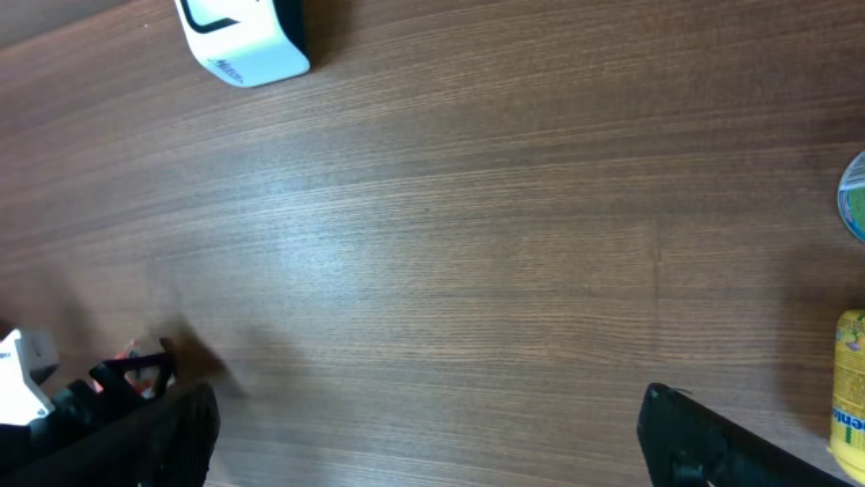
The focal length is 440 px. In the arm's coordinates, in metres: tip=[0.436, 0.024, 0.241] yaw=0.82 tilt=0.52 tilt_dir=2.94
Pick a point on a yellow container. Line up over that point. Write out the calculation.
Yellow container: pixel (852, 338)
Spot straight below the gripper: (524, 292)
Gap right in the image ≈ 0.183 m
Gap up in the image ≈ -0.017 m
Image right, in the arm's axes = (cos(yaw), sin(yaw)) = (cos(0.82), sin(0.82)) = (0.682, 0.731)
Image up, in the arm's axes = (-sin(yaw), cos(yaw)) = (-0.731, 0.682)
Move = gap right × image right + gap up × image up = 0.183 × (0.682, 0.731) + (-0.017) × (-0.731, 0.682) = (0.137, 0.122) m
New position = tip + move = (0.436, 0.024) + (0.137, 0.122) = (0.573, 0.146) m
Length of the move = √(0.137² + 0.122²) = 0.183 m
Already lined up (within 0.02 m)? 0.183 ≥ 0.02, so no
